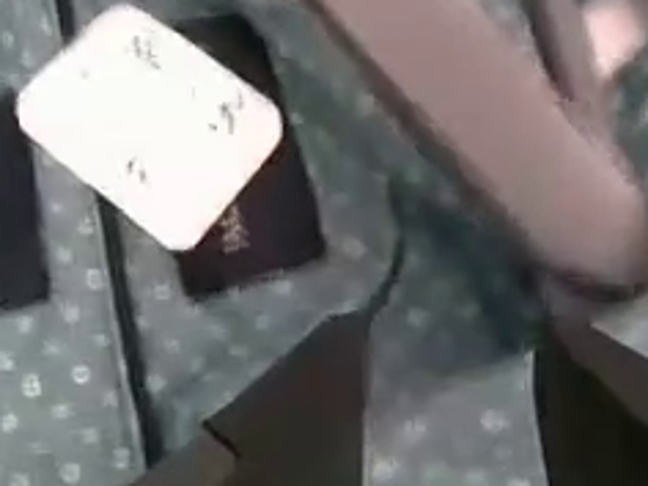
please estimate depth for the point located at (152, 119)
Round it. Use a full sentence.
Along the camera's viewing axis, the point located at (152, 119) is 20 centimetres out.
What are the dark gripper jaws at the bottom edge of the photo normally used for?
Grasping and holding objects
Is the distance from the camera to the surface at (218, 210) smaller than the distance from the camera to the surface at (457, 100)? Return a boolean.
false
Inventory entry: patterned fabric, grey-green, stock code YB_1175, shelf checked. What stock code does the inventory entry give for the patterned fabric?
YB_1175
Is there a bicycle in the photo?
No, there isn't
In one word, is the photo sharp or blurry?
Blurry
